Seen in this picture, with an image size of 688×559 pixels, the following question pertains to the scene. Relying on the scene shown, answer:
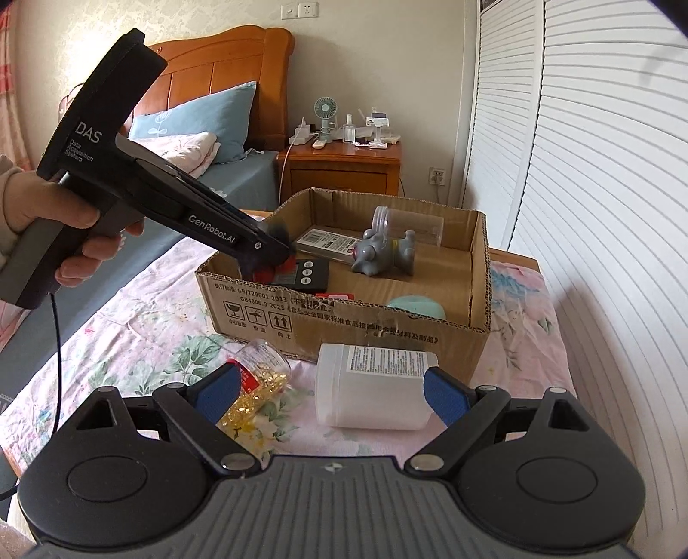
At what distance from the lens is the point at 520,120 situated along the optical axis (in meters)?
0.673

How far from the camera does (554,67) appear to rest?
1.333 ft

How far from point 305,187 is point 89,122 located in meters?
1.162

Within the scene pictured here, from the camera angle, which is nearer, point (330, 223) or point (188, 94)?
point (330, 223)

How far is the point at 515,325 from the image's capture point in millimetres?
312

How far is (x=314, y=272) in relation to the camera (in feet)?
1.156

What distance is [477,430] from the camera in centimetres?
6.6

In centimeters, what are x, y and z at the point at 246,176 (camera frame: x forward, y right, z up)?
(102.3, -30.0, 41.0)

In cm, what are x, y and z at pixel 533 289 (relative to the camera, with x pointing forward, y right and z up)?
(36.3, 26.2, 0.9)

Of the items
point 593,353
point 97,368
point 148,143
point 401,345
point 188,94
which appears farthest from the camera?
point 188,94

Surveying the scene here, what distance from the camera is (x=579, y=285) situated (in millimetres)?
414

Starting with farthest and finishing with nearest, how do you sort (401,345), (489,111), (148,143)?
(148,143), (489,111), (401,345)

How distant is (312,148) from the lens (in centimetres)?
119.0

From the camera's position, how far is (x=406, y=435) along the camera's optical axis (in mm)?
226

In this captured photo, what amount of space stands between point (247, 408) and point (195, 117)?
1318mm

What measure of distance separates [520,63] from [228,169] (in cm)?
105.0

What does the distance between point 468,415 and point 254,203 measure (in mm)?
1103

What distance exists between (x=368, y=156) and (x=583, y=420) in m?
1.171

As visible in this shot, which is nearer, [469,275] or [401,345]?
[401,345]

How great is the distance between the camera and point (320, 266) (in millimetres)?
359

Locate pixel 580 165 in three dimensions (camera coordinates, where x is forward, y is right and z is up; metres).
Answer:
(0.394, 0.425, 0.224)

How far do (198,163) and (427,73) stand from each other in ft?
3.504

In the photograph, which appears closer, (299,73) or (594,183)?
(594,183)
